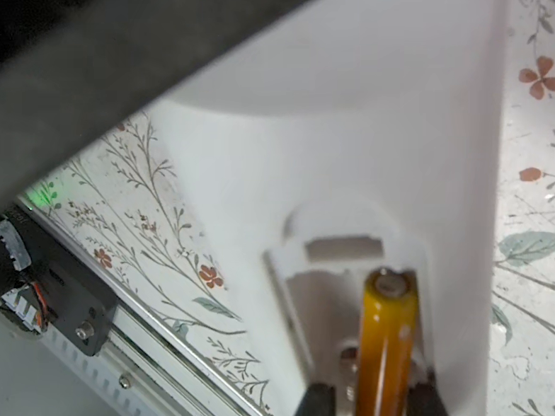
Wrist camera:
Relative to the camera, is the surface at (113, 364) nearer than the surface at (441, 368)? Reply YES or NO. NO
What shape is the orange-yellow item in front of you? Cylindrical
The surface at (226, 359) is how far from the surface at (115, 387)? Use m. 0.133
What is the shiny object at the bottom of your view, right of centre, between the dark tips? A battery
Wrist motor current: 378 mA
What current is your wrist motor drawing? 378 mA
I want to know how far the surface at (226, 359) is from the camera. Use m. 0.333
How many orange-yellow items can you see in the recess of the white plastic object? There is one orange-yellow item in the recess.
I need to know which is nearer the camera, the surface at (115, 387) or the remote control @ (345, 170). remote control @ (345, 170)
